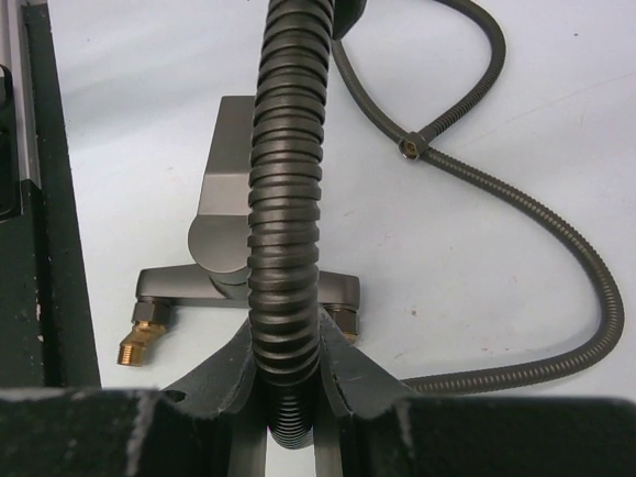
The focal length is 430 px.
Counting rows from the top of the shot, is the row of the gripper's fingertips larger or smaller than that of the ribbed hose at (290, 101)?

larger

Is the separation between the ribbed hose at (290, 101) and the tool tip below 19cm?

yes

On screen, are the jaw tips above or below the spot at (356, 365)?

above

